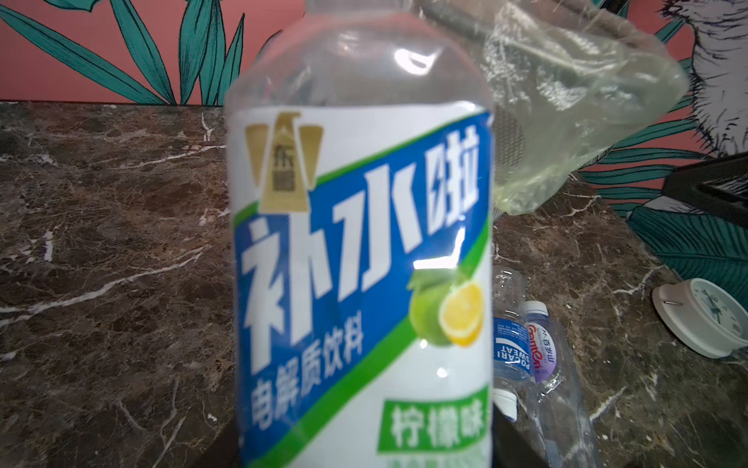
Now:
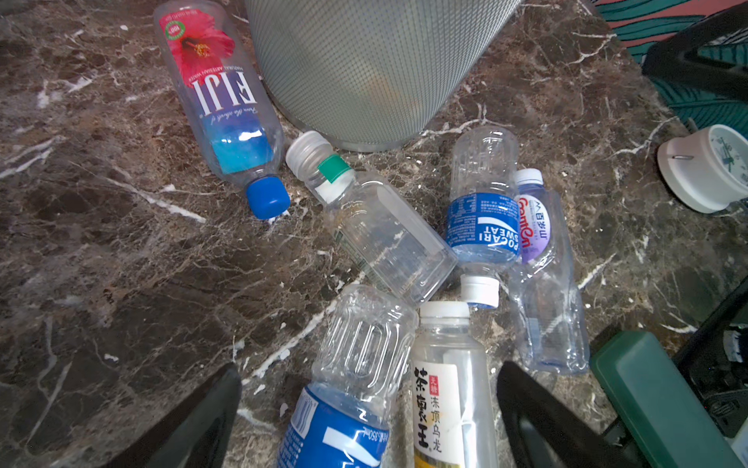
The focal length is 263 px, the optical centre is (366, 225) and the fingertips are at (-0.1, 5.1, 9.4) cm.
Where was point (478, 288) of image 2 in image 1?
[500, 400]
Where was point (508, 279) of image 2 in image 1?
[526, 397]
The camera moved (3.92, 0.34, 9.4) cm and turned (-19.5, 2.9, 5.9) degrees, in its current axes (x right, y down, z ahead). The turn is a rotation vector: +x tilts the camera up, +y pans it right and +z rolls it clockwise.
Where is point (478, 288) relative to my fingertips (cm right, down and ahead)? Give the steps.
Same point in image 1: (500, 400)
Lens distortion: small, but non-square pixels can throw off triangulation
Depth by eye ≈ 22.2 cm
Right of the camera ≈ 9.5 cm
Down from the camera ≈ 5.0 cm
From the fingertips = (right, down, depth) - fingertips = (9.5, 5.0, 22.2) - (-0.1, 5.1, 9.4) = (9.6, -0.1, 12.8) cm
Between the fingers? no
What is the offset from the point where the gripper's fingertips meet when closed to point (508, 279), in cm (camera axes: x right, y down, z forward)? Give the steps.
Same point in image 1: (526, 397)
Lens distortion: small, but non-square pixels can throw off triangulation
Depth by eye ≈ 26.2 cm
Right of the camera ≈ 14.2 cm
Down from the camera ≈ 5.0 cm
From the fingertips = (right, down, depth) - fingertips = (14.2, 5.0, 26.2) - (-0.1, 5.1, 9.4) = (14.3, -0.1, 16.8) cm
Between the fingers? no
